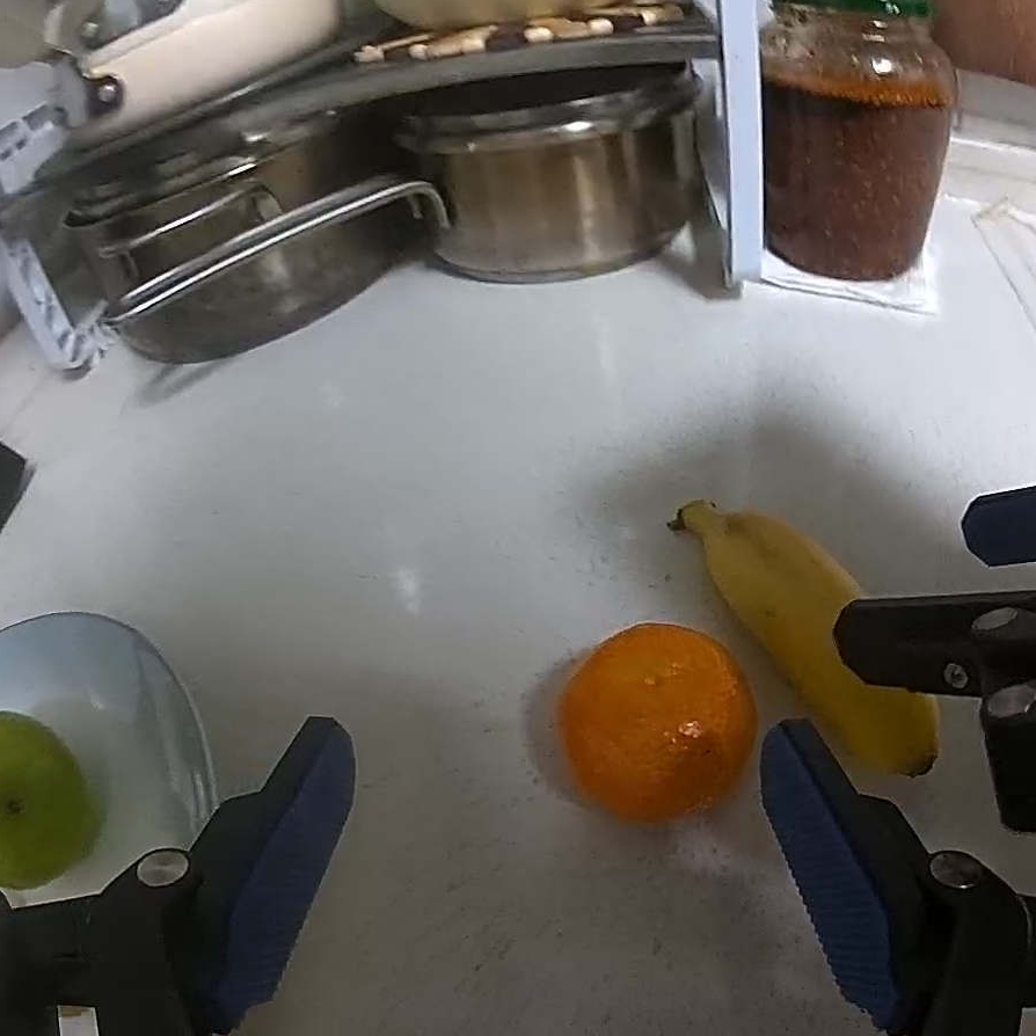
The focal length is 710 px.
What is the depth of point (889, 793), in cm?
15.6
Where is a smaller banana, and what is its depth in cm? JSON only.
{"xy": [772, 575], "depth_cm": 18.0}
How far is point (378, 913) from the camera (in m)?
0.154
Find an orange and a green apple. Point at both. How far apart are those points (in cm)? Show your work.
Orange: pixel (656, 716), depth: about 14.5 cm
Green apple: pixel (13, 800), depth: about 13.7 cm
Offset across the image: about 16.5 cm
Depth offset = 14.5 - 13.7 = 0.8 cm
Straight-line distance = sqrt(offset across the image^2 + depth offset^2) = sqrt(16.5^2 + 0.8^2) = 16.5 cm
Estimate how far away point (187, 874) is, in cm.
7.1
